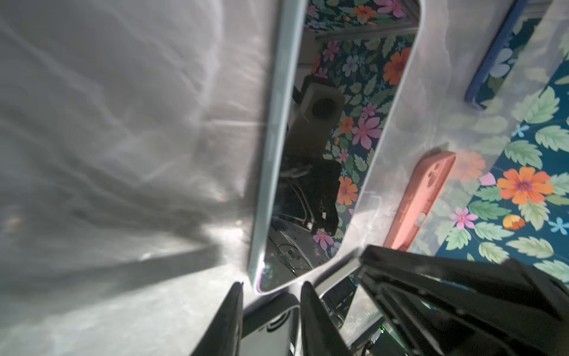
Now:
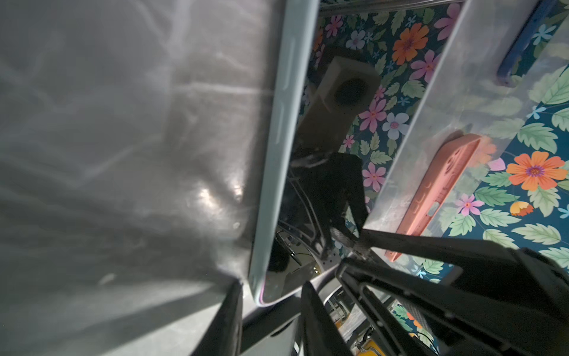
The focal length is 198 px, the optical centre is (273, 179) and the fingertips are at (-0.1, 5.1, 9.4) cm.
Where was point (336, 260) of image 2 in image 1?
[324, 259]
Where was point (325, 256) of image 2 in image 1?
[313, 254]
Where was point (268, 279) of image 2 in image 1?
[264, 268]
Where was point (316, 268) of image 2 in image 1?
[306, 264]
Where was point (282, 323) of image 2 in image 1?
[277, 314]
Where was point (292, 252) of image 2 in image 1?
[283, 250]
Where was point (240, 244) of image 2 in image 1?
[242, 239]
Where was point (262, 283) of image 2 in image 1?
[258, 272]
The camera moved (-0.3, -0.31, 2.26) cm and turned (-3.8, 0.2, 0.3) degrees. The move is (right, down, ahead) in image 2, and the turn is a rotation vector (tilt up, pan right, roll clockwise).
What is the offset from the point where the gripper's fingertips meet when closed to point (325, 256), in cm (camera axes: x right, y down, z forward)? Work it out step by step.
Match in image 1: (313, 254)
Lens distortion: small
Without the rotation = (313, 254) rotated by (3.8, -0.2, -0.3) degrees = (312, 239)
Parallax in y = 239 - 256 = -17 px
Pixels from centre = 239 - 179 = 60 px
Depth = (focal length * move down - pixels from centre * move ahead) / parallax = (198 * (-0.31) - 60 * 2.26) / (-17) = (-61.38 - 135.6) / (-17) = -196.98 / (-17) = 11.6 cm
Right of the camera ~ 3.1 cm
Down from the camera ~ 4.2 cm
From the fingertips = (right, down, depth) - fingertips = (3.1, 4.2, 11.6) - (-0.1, 5.1, 9.4) = (3.2, -0.9, 2.2) cm
If I closed now, would that point be between the fingertips? no
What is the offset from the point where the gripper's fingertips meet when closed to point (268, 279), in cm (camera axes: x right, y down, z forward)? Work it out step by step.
Match in image 1: (264, 268)
Lens distortion: small
Without the rotation = (264, 268) rotated by (3.8, -0.2, -0.3) degrees = (264, 253)
Parallax in y = 253 - 279 = -26 px
Pixels from centre = 253 - 179 = 74 px
Depth = (focal length * move down - pixels from centre * move ahead) / parallax = (198 * (-0.31) - 74 * 2.26) / (-26) = (-61.38 - 167.24) / (-26) = -228.62 / (-26) = 8.8 cm
Right of the camera ~ -0.2 cm
Down from the camera ~ 4.1 cm
From the fingertips = (right, down, depth) - fingertips = (-0.2, 4.1, 8.8) - (-0.1, 5.1, 9.4) = (-0.1, -1.0, -0.6) cm
If I closed now, would that point be between the fingertips? maybe
